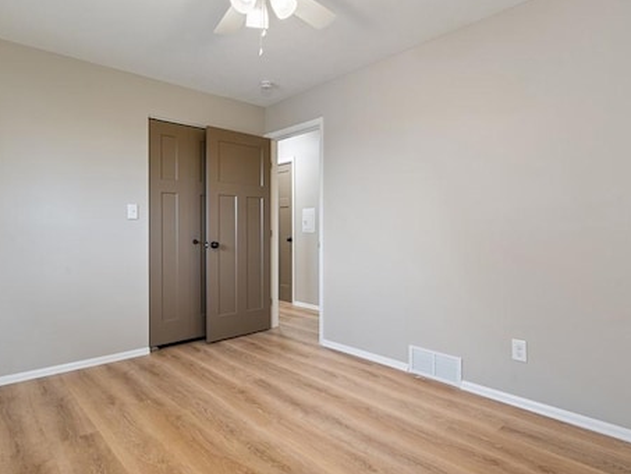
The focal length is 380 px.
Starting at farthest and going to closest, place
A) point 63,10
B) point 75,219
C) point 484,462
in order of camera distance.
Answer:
1. point 75,219
2. point 63,10
3. point 484,462

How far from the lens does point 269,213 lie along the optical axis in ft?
13.4

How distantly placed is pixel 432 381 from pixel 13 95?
3.60m

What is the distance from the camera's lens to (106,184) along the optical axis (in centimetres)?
303

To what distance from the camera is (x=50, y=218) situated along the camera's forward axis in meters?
2.75

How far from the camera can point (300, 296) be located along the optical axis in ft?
17.8

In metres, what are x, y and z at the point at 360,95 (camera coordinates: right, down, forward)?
(0.37, -1.19, 3.20)

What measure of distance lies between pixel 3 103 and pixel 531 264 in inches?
143

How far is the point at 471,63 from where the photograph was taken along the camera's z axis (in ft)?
8.30

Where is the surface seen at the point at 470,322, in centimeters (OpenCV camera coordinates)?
(102, 57, 254)

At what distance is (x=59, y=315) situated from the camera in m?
2.79

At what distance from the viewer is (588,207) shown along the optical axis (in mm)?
2078

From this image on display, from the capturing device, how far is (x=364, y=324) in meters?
3.19

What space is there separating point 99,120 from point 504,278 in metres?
3.22

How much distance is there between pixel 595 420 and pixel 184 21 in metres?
3.32

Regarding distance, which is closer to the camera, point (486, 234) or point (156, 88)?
point (486, 234)

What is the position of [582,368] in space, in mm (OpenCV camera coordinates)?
(1450, 717, 2107)

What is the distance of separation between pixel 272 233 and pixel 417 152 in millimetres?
1913

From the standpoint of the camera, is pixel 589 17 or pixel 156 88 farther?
pixel 156 88

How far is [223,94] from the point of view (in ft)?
12.2

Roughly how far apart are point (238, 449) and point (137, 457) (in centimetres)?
48

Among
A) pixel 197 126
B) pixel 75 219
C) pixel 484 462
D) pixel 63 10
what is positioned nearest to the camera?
pixel 484 462

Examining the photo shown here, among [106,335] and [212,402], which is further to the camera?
[106,335]
